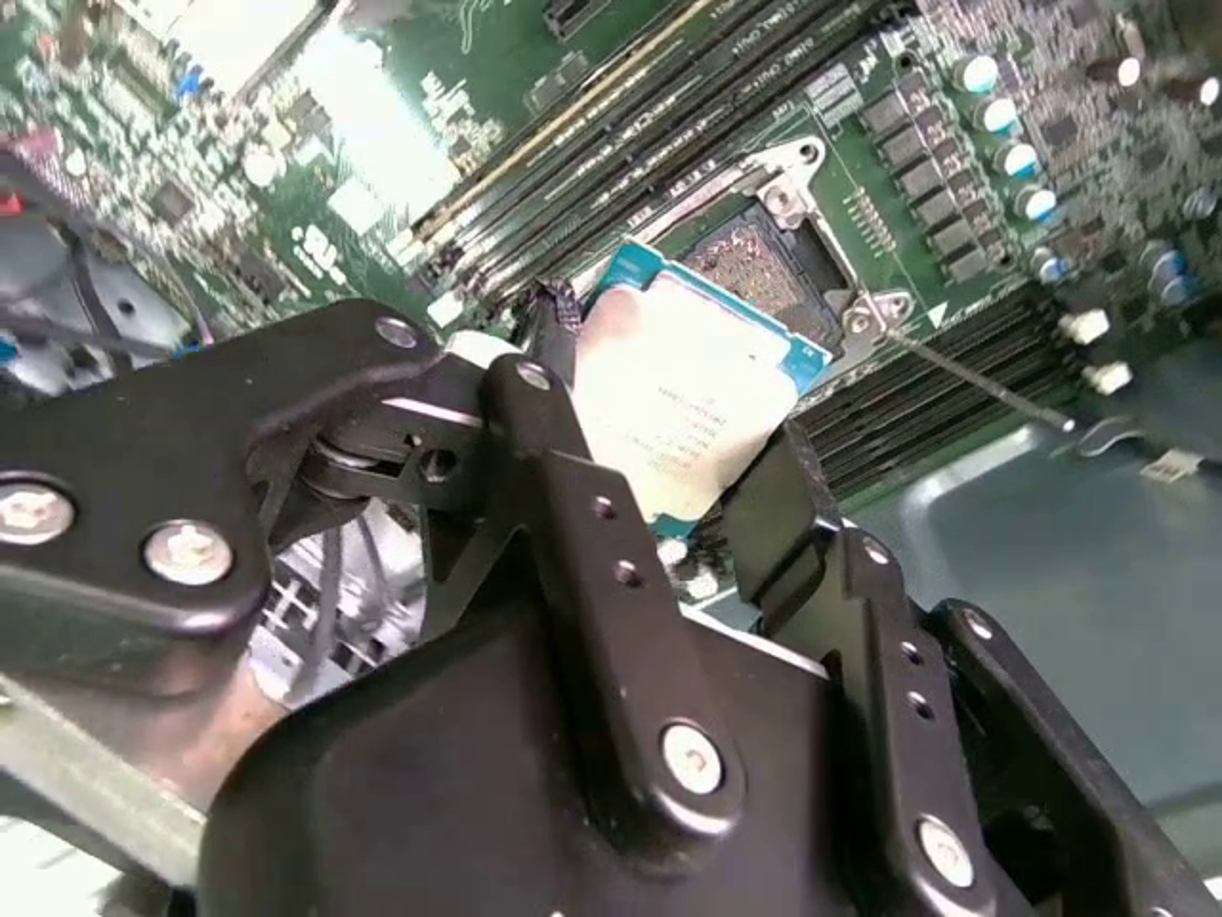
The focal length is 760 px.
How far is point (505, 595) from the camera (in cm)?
9.1
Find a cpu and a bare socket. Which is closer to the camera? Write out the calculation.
Cpu: pixel (692, 398), depth ≈ 14.6 cm
Bare socket: pixel (768, 256), depth ≈ 22.7 cm
Compare the depths: 14.6 < 22.7
Answer: cpu
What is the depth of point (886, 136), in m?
0.21
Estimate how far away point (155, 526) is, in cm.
6.2
